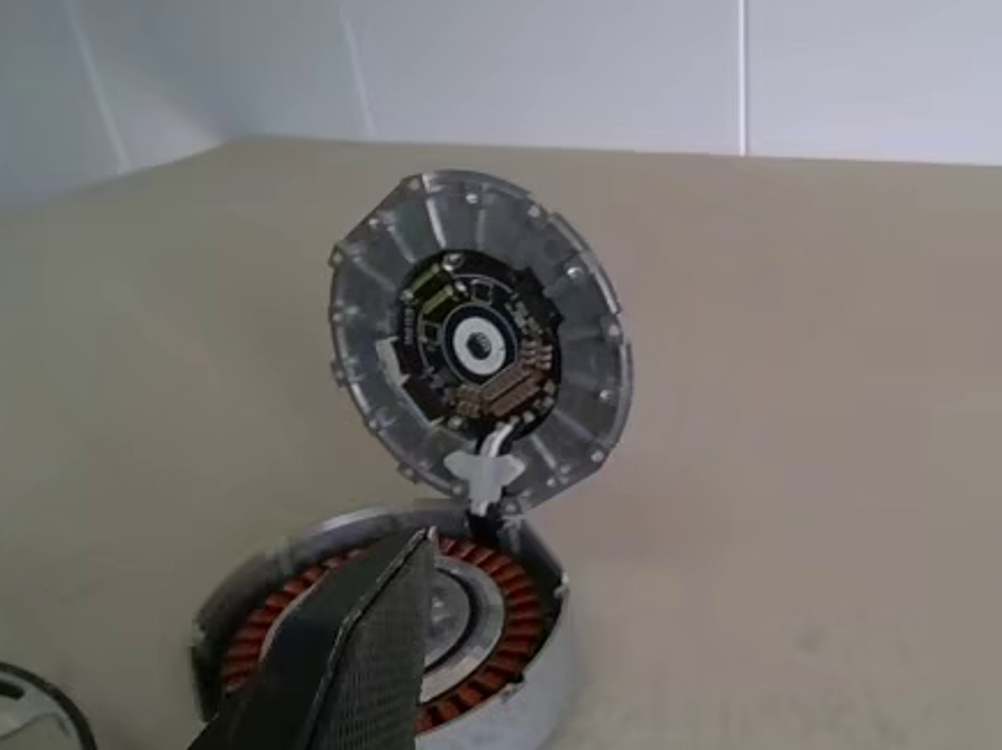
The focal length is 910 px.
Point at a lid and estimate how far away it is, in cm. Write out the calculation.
Position in the image: (479, 333)
Endpoints: (386, 199), (574, 481)
Apparent size = sqrt((574 - 386)^2 + (481 - 199)^2) = 339 px
Physical size: about 8.9 cm
Distance = focal length * physical size / apparent size = 910 * 8.9 / 339 = 23.9 cm
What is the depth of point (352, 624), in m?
0.08
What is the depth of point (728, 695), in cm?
22.8
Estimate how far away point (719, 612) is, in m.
0.26
